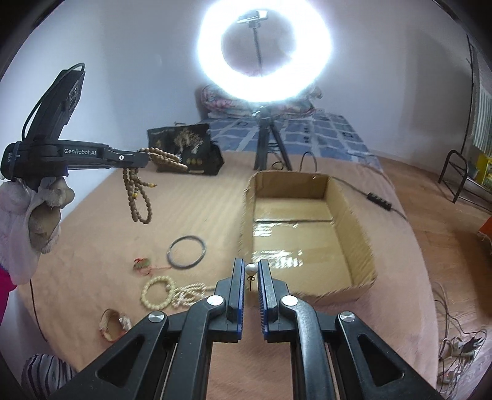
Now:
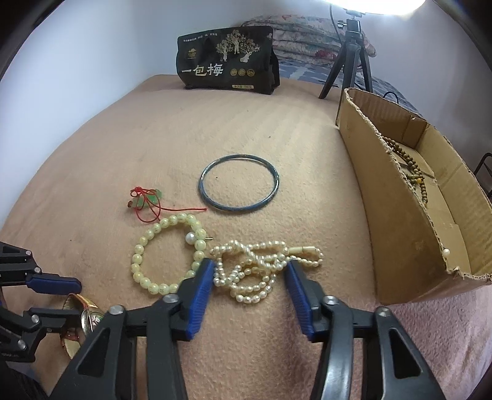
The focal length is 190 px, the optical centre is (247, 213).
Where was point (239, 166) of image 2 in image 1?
[187, 243]
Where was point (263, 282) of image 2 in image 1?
[193, 297]
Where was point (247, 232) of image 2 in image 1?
[189, 277]
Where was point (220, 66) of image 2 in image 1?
[179, 156]
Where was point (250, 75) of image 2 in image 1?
[199, 163]
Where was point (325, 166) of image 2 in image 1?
[234, 236]
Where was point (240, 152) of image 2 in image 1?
[188, 234]
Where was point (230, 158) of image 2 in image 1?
[182, 238]
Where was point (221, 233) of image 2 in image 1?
[178, 278]
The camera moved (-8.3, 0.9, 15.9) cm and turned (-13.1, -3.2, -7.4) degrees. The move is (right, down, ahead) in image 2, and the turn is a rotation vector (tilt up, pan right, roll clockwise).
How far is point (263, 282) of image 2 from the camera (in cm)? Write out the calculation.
Same point in image 1: (193, 297)
Lens distortion: too large to triangulate
Depth ≈ 11.0 cm
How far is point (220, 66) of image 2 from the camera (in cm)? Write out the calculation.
Same point in image 1: (179, 156)
Lens distortion: too large to triangulate
Depth ≈ 30.5 cm
